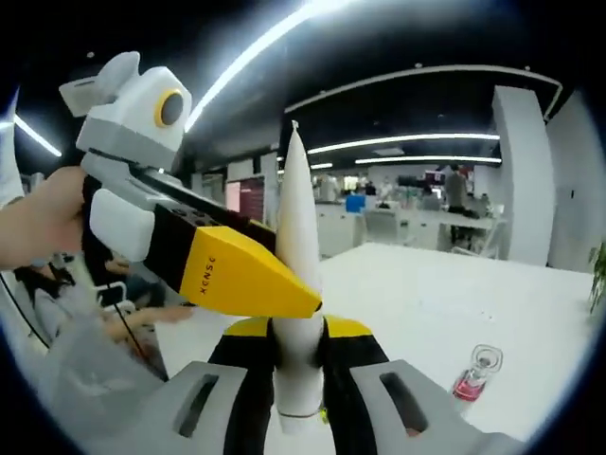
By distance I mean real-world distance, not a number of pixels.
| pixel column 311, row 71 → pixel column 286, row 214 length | 296 cm |
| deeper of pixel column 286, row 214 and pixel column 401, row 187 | Pixel column 401, row 187 |
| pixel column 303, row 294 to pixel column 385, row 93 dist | 363 cm |
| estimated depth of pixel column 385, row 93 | 254 cm |
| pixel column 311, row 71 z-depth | 212 cm |
